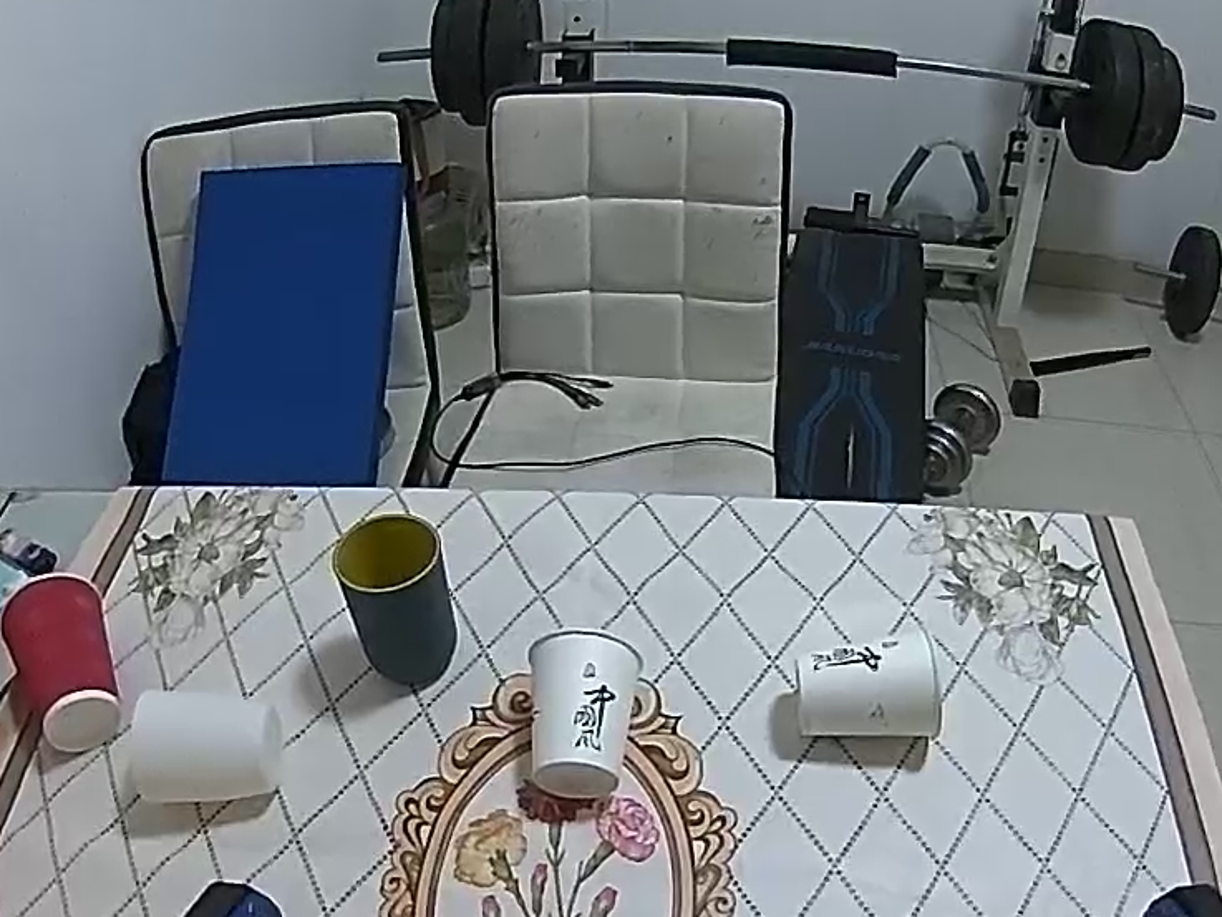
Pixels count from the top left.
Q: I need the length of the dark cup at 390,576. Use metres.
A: It measures roughly 0.120 metres.
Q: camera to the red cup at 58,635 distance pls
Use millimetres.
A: It's 619 millimetres away.
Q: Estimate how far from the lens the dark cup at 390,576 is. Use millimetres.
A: About 664 millimetres from the camera.
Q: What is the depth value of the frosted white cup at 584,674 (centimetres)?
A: The depth is 62.5 centimetres.
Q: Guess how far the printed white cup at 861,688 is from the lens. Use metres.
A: Somewhere near 0.635 metres.
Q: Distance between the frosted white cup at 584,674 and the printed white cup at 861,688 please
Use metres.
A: 0.172 metres or so.
